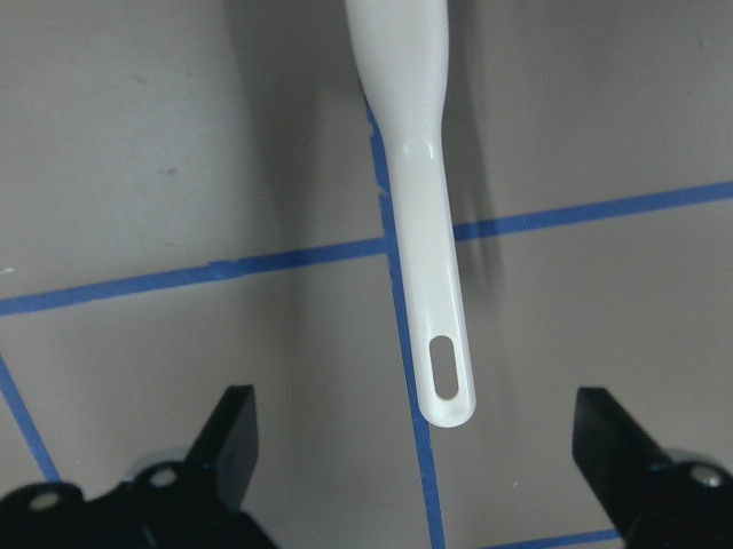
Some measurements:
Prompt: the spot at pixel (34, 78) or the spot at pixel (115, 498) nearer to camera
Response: the spot at pixel (115, 498)

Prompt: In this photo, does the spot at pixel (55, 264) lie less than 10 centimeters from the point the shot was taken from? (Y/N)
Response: N

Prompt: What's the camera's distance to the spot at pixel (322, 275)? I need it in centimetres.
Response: around 29.9 centimeters

